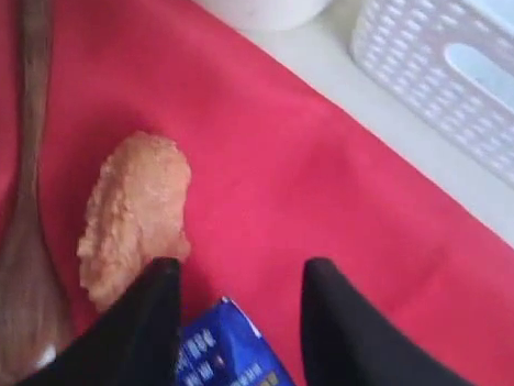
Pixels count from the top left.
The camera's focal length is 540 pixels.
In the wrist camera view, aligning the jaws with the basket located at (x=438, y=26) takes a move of 72 millimetres to the right and 44 millimetres up.
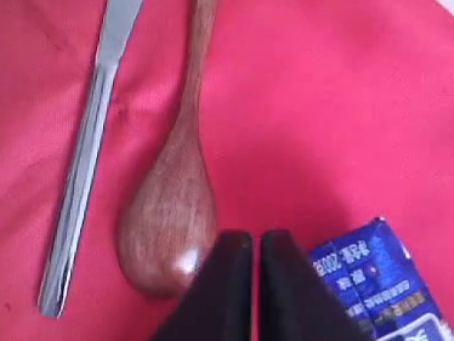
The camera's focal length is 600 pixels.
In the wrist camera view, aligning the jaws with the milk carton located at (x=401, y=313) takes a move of 48 millimetres to the right and 54 millimetres down.
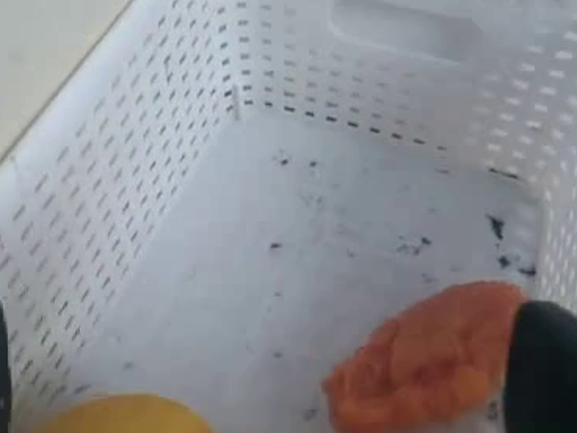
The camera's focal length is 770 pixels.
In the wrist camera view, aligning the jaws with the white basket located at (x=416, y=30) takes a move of 56 millimetres to the right and 16 millimetres up.
